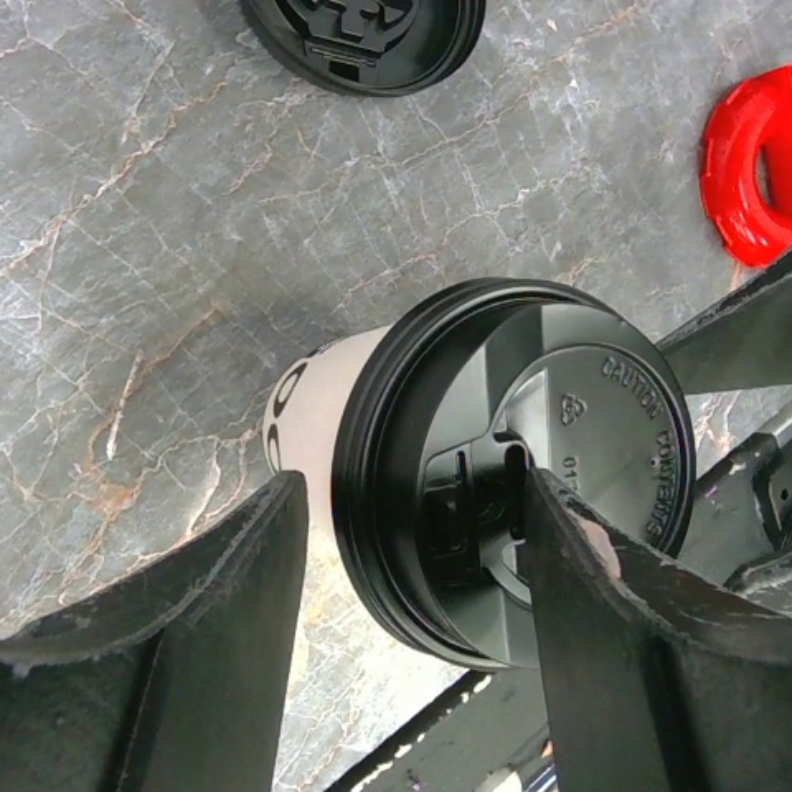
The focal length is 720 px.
9 cm forward along the gripper axis — would that still leave it short of the black lid at pixel (368, 48)? Reply YES or NO.
YES
hmm, the black lid at pixel (368, 48)... left of my hand or right?
left
